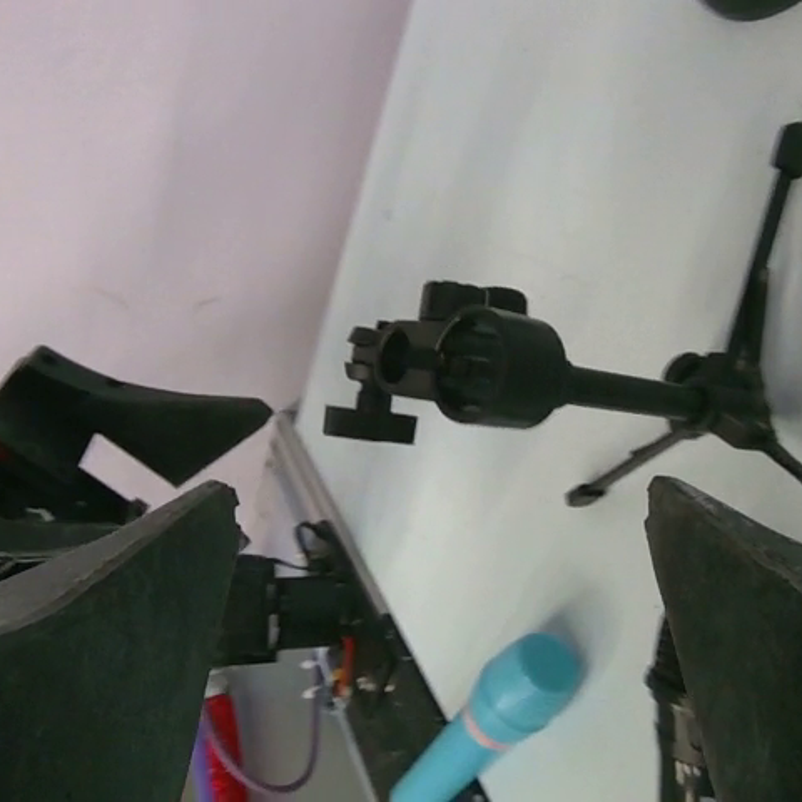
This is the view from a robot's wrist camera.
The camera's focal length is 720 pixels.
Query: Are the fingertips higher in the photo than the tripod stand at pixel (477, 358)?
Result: No.
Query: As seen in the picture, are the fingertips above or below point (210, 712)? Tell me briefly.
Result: In the picture, the fingertips are above point (210, 712).
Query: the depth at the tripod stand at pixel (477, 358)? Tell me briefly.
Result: About 17.1 centimetres.
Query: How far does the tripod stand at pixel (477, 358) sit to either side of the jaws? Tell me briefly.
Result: 0.8 centimetres right, more or less.
